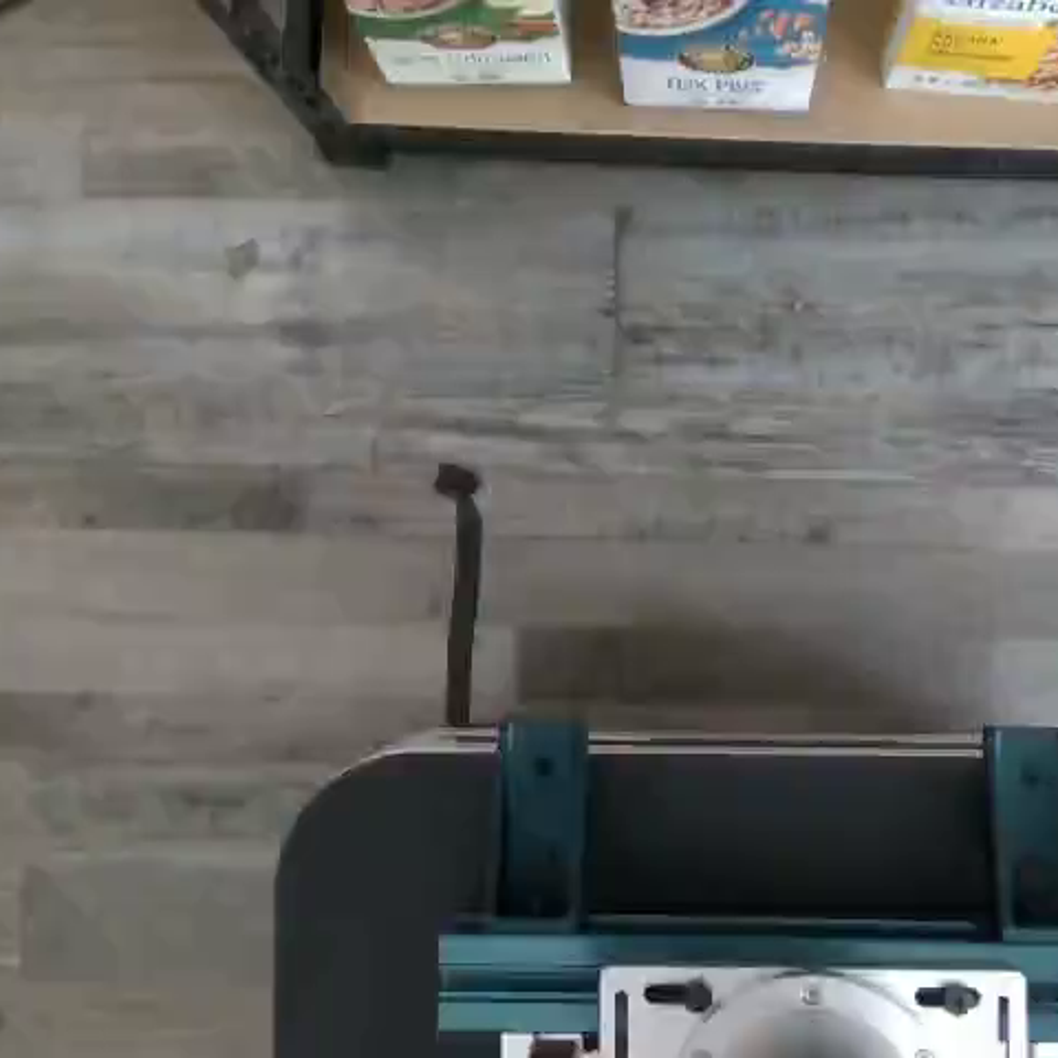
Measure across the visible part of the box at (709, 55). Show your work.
Real size ≈ 12.4 cm
Endpoints: (620, 55), (821, 55)
Apparent size = 821 − 620 = 201 px
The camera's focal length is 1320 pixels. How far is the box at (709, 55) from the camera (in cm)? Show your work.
Distance from the camera = focal length × real size / apparent size = 1320 × 12.4 / 201 = 81.4 cm
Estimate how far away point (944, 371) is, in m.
0.983
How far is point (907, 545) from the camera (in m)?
0.982
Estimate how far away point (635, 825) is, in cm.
65.9
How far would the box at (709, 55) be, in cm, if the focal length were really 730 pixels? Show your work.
Distance from the camera = focal length × real size / apparent size = 730 × 12.4 / 201 = 45.0 cm
